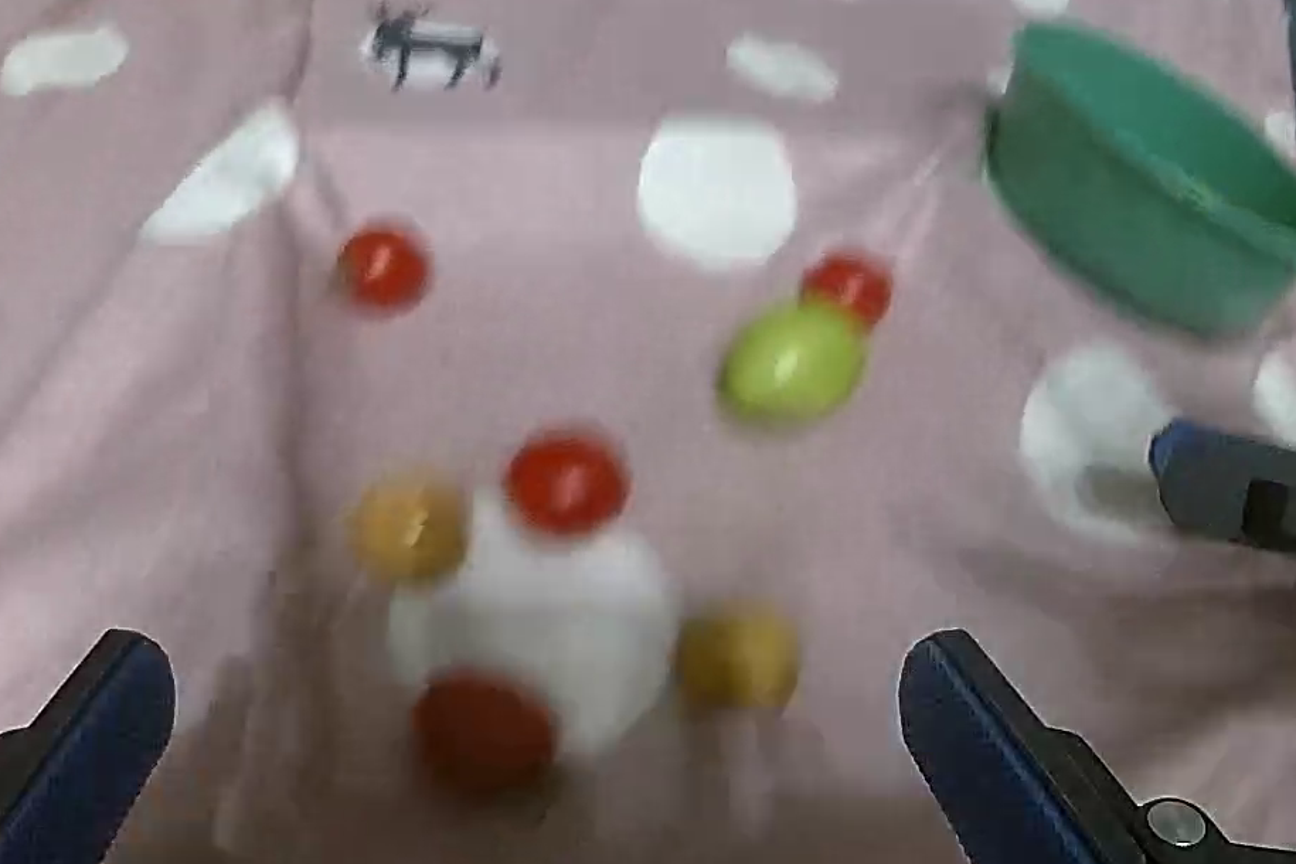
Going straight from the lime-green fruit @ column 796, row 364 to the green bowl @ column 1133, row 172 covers 196 millimeters.
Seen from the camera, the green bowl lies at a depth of 291 millimeters.
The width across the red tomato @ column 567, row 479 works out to 27 millimeters.
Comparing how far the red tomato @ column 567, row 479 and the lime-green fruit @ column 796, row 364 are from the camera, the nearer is the red tomato.
